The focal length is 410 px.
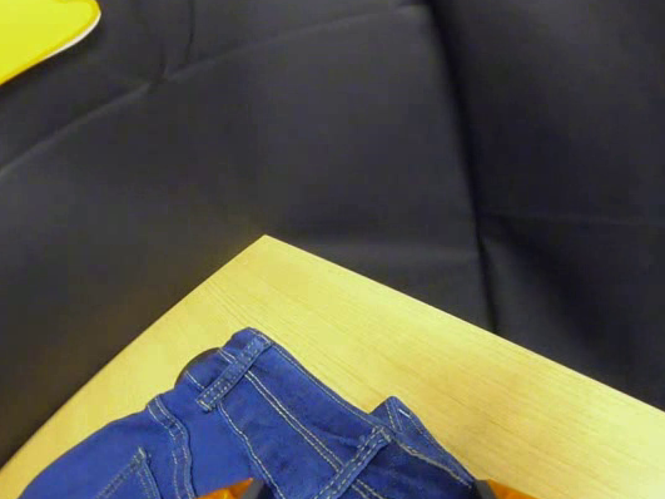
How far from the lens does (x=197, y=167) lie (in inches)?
13.16

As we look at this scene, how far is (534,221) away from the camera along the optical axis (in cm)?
40.0

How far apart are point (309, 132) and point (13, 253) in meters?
0.282

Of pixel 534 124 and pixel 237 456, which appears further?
pixel 534 124

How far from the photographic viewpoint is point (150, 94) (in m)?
0.276

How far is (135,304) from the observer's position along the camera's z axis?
0.348 m

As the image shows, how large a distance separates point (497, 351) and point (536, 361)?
2.3 centimetres

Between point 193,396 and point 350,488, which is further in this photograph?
point 193,396

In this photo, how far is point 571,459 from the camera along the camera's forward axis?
0.126 meters

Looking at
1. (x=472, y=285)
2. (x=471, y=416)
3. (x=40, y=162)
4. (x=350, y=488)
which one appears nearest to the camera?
(x=350, y=488)

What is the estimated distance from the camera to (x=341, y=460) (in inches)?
5.54

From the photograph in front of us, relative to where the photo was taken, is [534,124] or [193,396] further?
[534,124]

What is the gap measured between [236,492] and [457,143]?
16.41 inches

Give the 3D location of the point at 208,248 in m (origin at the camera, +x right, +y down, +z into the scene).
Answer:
(-0.122, -0.004, 0.384)

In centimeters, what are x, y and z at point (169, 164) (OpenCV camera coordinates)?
(-13.7, -8.7, 31.7)

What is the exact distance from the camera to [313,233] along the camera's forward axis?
433 millimetres

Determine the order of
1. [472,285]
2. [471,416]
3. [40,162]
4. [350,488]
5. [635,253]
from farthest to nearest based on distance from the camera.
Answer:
1. [472,285]
2. [635,253]
3. [40,162]
4. [471,416]
5. [350,488]

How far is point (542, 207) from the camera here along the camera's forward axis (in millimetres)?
384

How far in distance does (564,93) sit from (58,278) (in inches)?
18.93

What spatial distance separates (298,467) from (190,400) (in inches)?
3.53

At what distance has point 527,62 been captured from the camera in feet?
1.023

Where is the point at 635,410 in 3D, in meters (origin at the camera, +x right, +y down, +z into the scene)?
(0.142, 0.076, 0.132)

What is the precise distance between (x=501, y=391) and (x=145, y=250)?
0.311m
